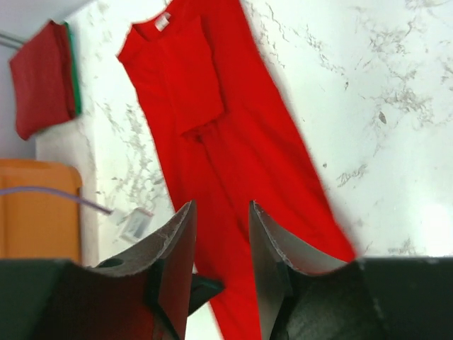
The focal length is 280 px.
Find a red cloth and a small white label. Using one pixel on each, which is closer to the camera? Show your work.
Red cloth: pixel (230, 146), depth ≈ 39.7 cm
Small white label: pixel (163, 21), depth ≈ 47.8 cm
Compare the depths: 39.7 < 47.8
Answer: red cloth
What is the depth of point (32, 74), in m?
0.656
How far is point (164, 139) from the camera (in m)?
0.466
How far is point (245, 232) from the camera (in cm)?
39.0
